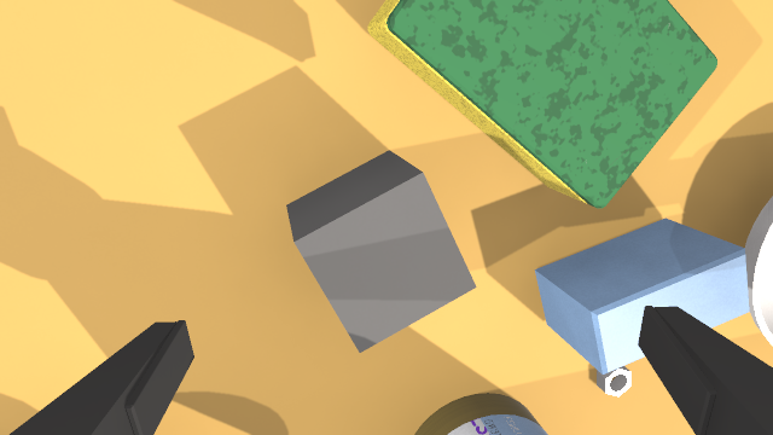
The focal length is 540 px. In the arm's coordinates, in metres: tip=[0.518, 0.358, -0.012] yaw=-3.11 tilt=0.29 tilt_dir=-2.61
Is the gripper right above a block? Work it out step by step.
Block: at (379, 248)
Where the gripper would land: (379, 275)
Offset right in the image ≈ 0.001 m
Offset up in the image ≈ 0.008 m
Image right, in the arm's axes = (cos(yaw), sin(yaw)) = (cos(-3.11), sin(-3.11)) = (-1.000, -0.032)
Image up, in the arm's axes = (-sin(yaw), cos(yaw)) = (0.032, -1.000)
Move = offset right × image right + offset up × image up = 0.001 × (-1.000, -0.032) + 0.008 × (0.032, -1.000) = (-0.001, -0.008) m
New position = tip + move = (0.518, 0.358) + (-0.001, -0.008) = (0.517, 0.350) m
Length of the move = √((-0.001)² + (-0.008)²) = 0.008 m
Lined up (within 0.02 m)? 0.008 < 0.02, so yes
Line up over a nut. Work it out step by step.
Nut: at (615, 384)
Where the gripper would land: (379, 275)
Offset right in the image ≈ 0.112 m
Offset up in the image ≈ -0.085 m
Image right, in the arm's axes = (cos(yaw), sin(yaw)) = (cos(-3.11), sin(-3.11)) = (-1.000, -0.032)
Image up, in the arm's axes = (-sin(yaw), cos(yaw)) = (0.032, -1.000)
Move = offset right × image right + offset up × image up = 0.112 × (-1.000, -0.032) + (-0.085) × (0.032, -1.000) = (-0.115, 0.081) m
New position = tip + move = (0.518, 0.358) + (-0.115, 0.081) = (0.403, 0.439) m
Length of the move = √((-0.115)² + 0.081²) = 0.141 m
Lined up before moving (within 0.02 m)? 0.141 ≥ 0.02, so no
